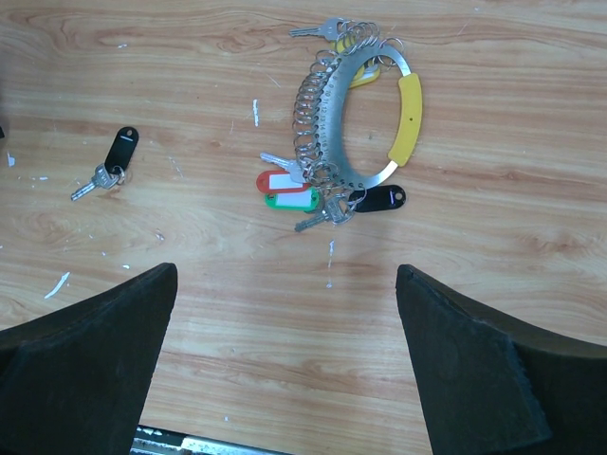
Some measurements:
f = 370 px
Is the small key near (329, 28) to the right of the black tag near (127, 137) or to the left of it, in the image?
A) left
B) right
=> B
In the image, to move the small key to the black tag, is the direction down or up?
A) up
B) down
=> B
